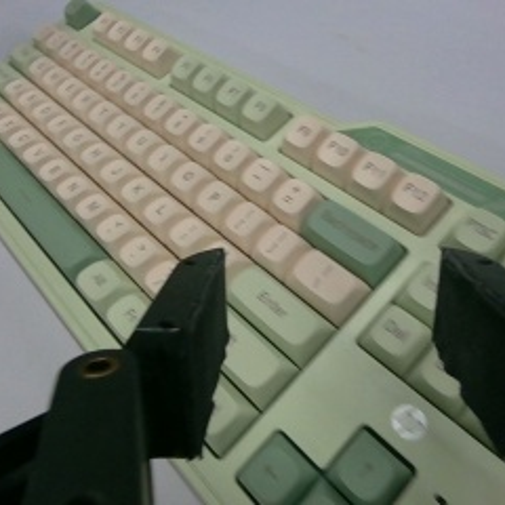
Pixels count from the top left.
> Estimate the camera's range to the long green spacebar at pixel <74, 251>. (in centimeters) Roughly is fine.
around 19 centimeters
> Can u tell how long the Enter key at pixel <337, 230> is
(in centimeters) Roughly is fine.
around 4 centimeters
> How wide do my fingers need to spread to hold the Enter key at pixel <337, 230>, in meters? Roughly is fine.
around 0.02 meters
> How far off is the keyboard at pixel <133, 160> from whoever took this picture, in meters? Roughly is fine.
around 0.22 meters
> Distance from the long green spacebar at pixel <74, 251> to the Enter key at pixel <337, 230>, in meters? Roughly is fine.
around 0.11 meters
